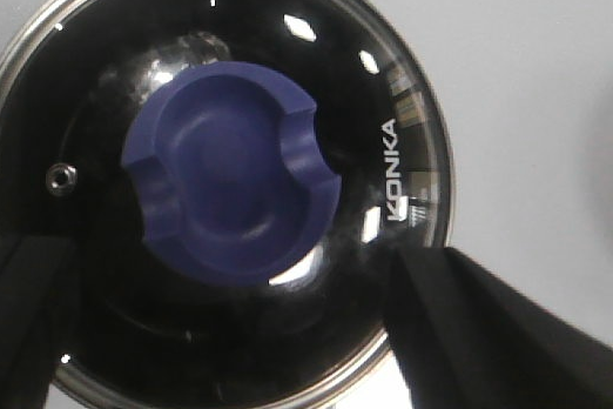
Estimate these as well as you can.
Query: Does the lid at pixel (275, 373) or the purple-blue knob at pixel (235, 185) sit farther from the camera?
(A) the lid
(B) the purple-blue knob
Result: A
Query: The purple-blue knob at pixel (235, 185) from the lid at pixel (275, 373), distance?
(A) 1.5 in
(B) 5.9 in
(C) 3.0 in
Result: C
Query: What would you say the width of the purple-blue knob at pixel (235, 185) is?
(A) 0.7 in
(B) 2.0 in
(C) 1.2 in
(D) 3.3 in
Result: B
